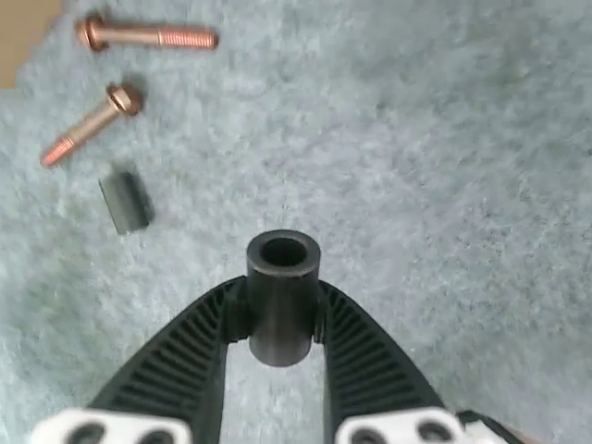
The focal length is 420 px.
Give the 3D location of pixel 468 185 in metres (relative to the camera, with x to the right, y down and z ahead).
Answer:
(0.088, -0.020, 0.226)

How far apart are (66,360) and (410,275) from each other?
0.23 meters

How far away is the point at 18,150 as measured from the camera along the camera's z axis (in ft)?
0.85

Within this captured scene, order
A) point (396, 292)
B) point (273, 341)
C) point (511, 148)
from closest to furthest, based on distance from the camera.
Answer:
point (273, 341) < point (511, 148) < point (396, 292)

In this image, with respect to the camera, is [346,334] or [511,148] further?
[511,148]

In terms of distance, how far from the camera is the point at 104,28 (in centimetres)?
22.5

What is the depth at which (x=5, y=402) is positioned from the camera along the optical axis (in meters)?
0.29

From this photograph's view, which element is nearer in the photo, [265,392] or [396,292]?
[396,292]

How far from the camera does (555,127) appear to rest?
21.5 cm

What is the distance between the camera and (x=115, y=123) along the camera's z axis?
247 millimetres

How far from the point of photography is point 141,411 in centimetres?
7.7

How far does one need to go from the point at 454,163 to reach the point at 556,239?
6.8cm

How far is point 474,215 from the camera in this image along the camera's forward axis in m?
0.23

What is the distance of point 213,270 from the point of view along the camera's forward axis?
0.26 m

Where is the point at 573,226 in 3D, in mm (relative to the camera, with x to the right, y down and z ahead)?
(142, 2, 222)

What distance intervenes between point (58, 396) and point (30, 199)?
0.14m

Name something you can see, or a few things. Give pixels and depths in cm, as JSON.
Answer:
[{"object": "black sleeve", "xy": [282, 277], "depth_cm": 10.5}]

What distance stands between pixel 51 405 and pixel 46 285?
0.289 feet
